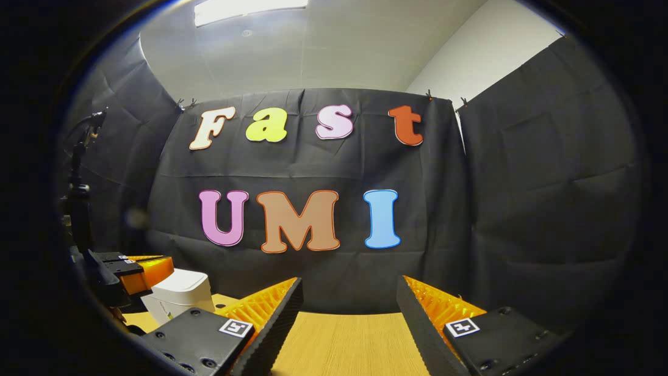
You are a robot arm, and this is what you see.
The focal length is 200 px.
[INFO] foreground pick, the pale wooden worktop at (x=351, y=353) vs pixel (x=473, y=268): pale wooden worktop at (x=351, y=353)
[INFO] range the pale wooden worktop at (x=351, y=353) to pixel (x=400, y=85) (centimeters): 293.3
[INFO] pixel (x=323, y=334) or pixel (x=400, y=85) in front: pixel (x=323, y=334)
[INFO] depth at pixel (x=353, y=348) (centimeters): 43.4
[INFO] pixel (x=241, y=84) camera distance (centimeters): 220.7
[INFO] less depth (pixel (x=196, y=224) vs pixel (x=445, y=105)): pixel (x=196, y=224)
